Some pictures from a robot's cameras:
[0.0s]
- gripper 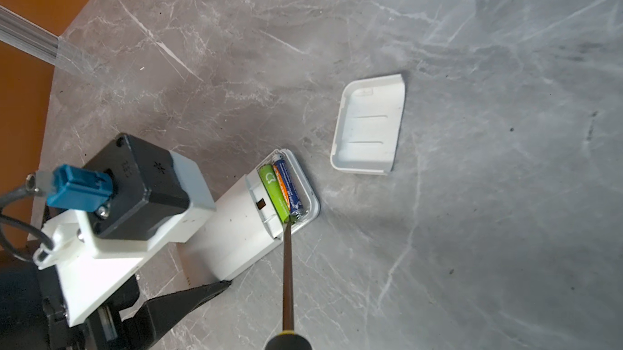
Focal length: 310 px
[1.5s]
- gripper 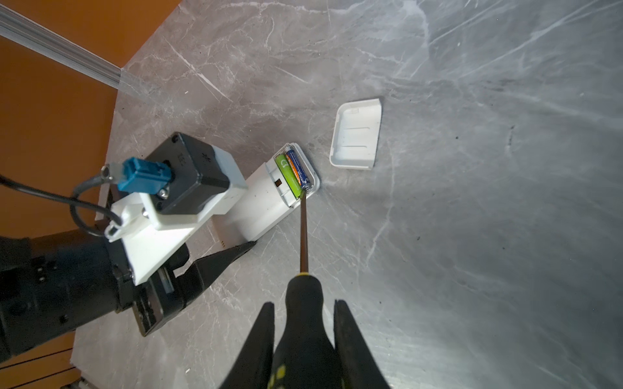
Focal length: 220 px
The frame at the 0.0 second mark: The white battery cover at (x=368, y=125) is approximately 40 millimetres in width.
